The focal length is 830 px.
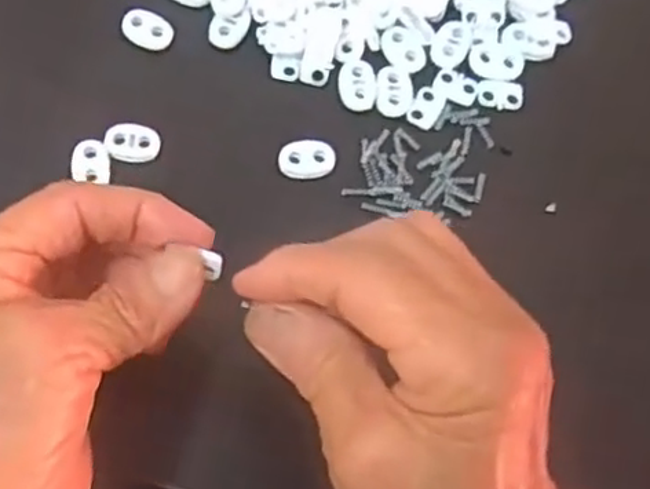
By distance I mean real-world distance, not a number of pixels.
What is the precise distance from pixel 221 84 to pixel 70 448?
182mm

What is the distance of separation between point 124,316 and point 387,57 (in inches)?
7.21

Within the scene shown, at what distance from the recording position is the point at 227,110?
1.137ft

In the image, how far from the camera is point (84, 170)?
32.2 centimetres

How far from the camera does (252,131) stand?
345 mm

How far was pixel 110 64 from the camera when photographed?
1.122 ft

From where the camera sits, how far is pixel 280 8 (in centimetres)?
35.7

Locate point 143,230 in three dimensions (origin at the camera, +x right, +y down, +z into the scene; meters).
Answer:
(-0.055, -0.004, 0.243)

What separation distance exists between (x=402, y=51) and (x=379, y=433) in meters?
0.198

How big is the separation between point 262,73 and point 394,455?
0.635 ft

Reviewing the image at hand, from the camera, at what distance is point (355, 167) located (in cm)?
34.5

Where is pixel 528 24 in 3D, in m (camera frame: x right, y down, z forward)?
(0.084, -0.095, 0.376)

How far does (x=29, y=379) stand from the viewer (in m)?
0.207

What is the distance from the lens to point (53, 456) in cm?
21.0

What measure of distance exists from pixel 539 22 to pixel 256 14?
0.399 feet

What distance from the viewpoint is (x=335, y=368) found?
236mm

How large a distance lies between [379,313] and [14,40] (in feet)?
0.710

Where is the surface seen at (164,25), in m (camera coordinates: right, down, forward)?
(-0.070, -0.094, 0.350)
